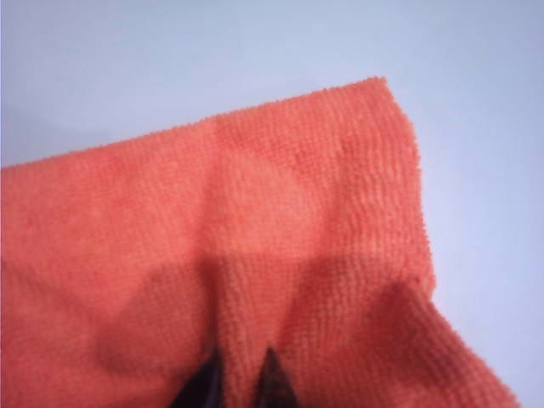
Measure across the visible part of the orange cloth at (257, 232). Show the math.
Real span ≈ 7.7 cm
Opposite edges: (257, 107), (259, 373)
Span in the image = √((259 - 257)² + (373 - 107)²) = 266 px
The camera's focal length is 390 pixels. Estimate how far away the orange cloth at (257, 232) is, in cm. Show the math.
Depth = focal length × real span / span in the image = 390 × 7.7 / 266 = 11.3 cm
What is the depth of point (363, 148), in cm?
11.1
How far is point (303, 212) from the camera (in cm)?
11.2
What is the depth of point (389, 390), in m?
0.09
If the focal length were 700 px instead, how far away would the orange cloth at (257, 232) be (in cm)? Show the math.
Depth = focal length × real span / span in the image = 700 × 7.7 / 266 = 20.3 cm
